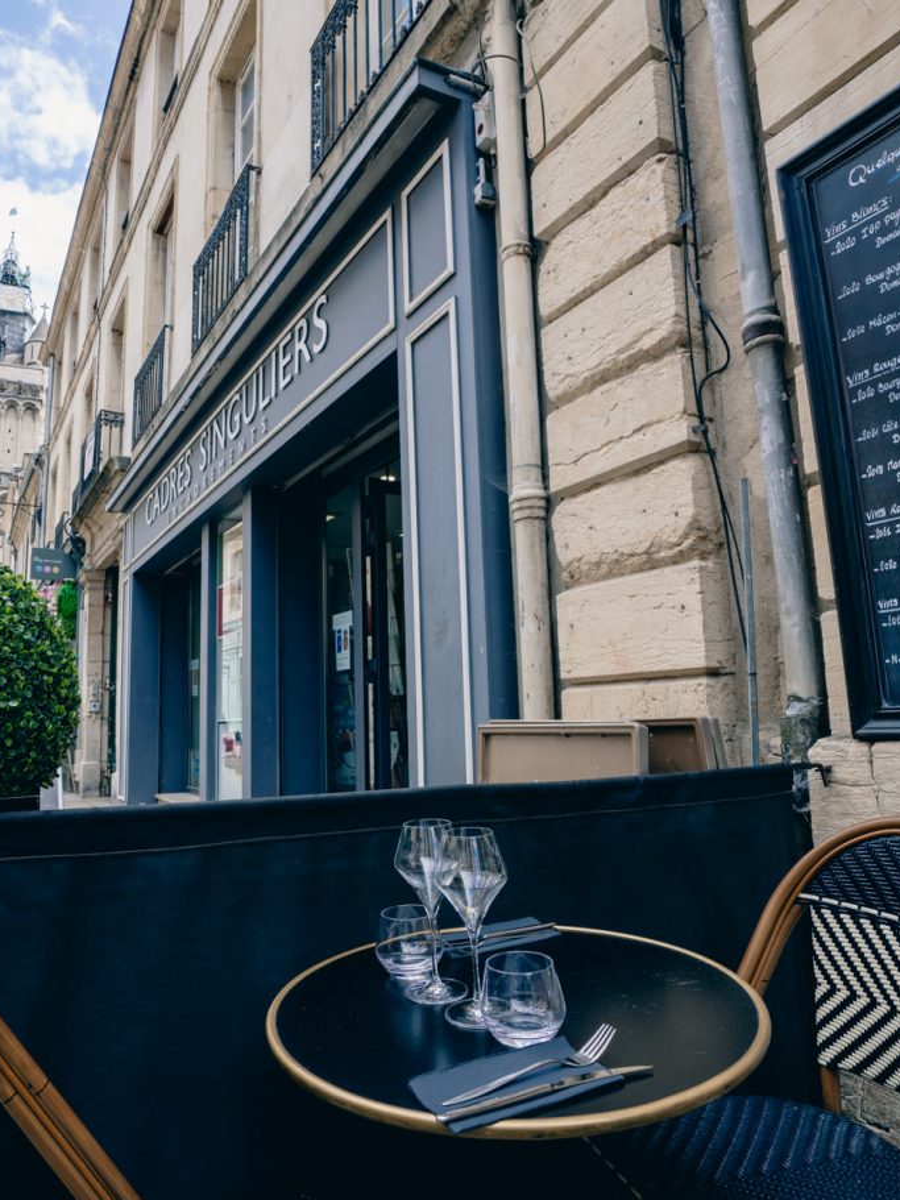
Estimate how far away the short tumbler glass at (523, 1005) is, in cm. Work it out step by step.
Opposite edges: (522, 950), (522, 1048)
Actual size across the view ≈ 15.7 cm
Size in pixels = 1048 - 950 = 98 px
Focal length ≈ 850 px
Distance from the camera = focal length × actual size / size in pixels = 850 × 15.7 / 98 = 136.2 cm
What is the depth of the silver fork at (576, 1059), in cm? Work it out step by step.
Opposite edges: (446, 1107), (614, 1027)
Actual size across the view ≈ 29.0 cm
Size in pixels = √((614 - 446)² + (1107 - 1027)²) = 186 px
Distance from the camera = focal length × actual size / size in pixels = 850 × 29.0 / 186 = 132.5 cm
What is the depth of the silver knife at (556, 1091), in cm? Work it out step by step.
Opposite edges: (441, 1123), (646, 1065)
Actual size across the view ≈ 29.3 cm
Size in pixels = √((646 - 441)² + (1123 - 1065)²) = 213 px
Distance from the camera = focal length × actual size / size in pixels = 850 × 29.3 / 213 = 116.9 cm
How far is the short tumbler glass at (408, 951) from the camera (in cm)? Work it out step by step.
Opposite edges: (406, 903), (406, 989)
Actual size across the view ≈ 16.3 cm
Size in pixels = 989 - 903 = 86 px
Distance from the camera = focal length × actual size / size in pixels = 850 × 16.3 / 86 = 161.1 cm
